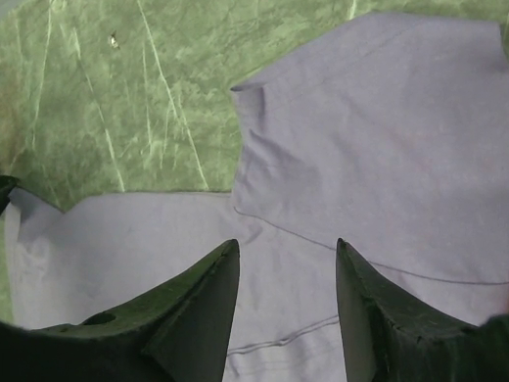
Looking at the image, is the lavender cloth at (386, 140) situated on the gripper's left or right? Right.
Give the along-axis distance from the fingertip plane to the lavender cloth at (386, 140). Around 0.113 metres.
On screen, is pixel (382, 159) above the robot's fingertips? Yes.
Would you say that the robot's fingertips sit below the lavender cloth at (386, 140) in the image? Yes.
